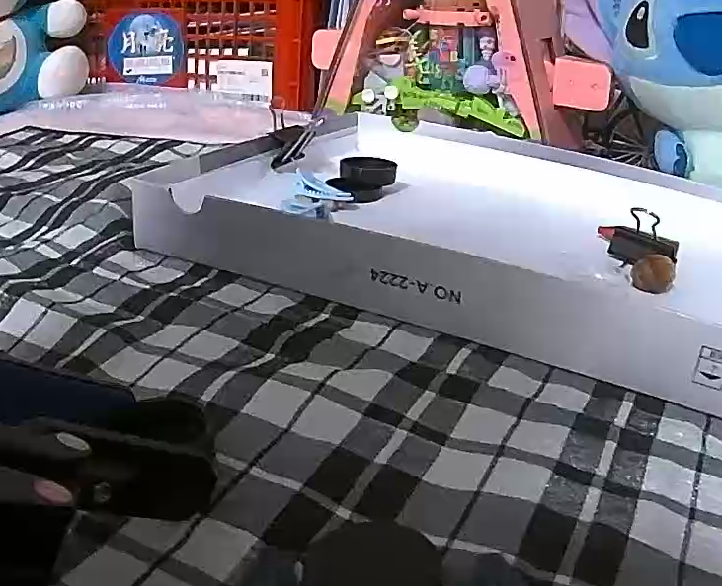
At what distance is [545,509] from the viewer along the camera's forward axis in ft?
0.611

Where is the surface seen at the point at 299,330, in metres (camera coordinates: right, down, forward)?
(-0.022, 0.014, 0.270)

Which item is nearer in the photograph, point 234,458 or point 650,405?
point 234,458

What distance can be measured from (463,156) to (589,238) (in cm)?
12.1

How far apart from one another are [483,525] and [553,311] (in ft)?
0.314

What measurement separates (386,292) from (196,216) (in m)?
0.093

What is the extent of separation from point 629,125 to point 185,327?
0.394m

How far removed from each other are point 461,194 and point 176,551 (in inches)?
12.00

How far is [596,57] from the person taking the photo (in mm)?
467

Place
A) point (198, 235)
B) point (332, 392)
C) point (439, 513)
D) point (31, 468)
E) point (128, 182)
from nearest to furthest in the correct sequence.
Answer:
point (31, 468) < point (439, 513) < point (332, 392) < point (198, 235) < point (128, 182)

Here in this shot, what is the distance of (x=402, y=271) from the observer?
274mm

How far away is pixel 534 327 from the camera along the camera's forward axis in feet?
0.841

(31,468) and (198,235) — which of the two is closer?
(31,468)

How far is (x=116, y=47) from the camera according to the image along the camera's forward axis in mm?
697

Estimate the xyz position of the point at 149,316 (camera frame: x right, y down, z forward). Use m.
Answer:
(-0.083, 0.008, 0.283)

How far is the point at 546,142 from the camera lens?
45.9 centimetres

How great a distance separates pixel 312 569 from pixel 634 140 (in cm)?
47.3

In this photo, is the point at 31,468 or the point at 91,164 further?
the point at 91,164

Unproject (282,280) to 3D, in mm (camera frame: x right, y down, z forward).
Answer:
(-32, -5, 301)

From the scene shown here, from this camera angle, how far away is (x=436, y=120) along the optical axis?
489 millimetres

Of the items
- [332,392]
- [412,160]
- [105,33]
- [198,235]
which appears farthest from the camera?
[105,33]

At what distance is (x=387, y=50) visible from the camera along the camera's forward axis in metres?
0.505

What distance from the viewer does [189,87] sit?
0.671 meters
